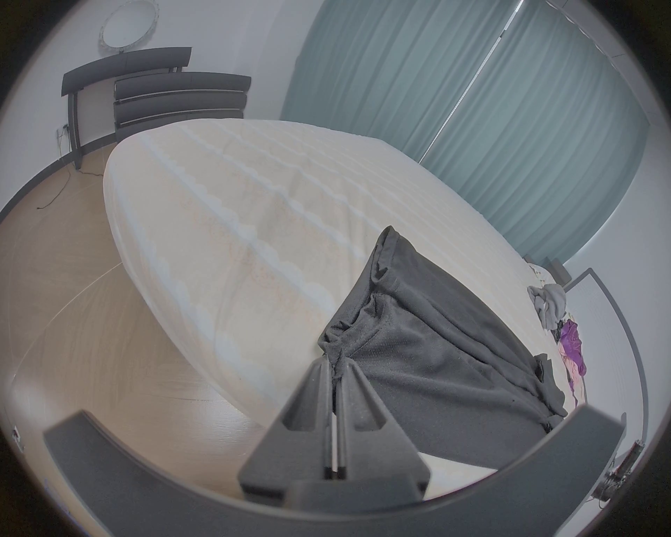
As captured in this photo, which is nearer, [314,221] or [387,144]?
[314,221]

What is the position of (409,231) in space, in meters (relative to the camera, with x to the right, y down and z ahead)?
(0.126, -0.063, 0.291)

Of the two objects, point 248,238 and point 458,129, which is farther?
point 458,129

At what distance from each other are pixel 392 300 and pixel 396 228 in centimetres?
15.5

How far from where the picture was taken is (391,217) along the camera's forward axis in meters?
0.292

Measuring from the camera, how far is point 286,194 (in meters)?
0.212

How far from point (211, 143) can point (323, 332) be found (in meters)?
0.339

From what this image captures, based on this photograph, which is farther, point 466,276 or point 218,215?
point 466,276

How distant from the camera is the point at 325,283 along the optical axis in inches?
6.19

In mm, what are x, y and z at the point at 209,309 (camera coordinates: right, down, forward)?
(-85, 28, 106)

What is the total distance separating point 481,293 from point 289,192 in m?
0.362

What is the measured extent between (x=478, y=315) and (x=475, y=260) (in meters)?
0.231

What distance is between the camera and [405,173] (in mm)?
596

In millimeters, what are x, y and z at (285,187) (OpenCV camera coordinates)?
(-66, -107, 222)

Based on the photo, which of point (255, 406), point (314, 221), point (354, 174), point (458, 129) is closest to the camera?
point (255, 406)

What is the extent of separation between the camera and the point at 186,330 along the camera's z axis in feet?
0.320

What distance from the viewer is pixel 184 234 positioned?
12.6cm

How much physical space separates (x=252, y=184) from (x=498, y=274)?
591 millimetres

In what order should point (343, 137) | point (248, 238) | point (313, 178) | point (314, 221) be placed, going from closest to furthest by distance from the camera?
point (248, 238) < point (314, 221) < point (313, 178) < point (343, 137)

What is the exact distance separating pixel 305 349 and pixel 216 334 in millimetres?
60

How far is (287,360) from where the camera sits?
0.107 m

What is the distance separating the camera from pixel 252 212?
0.170m

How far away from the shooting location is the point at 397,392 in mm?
115
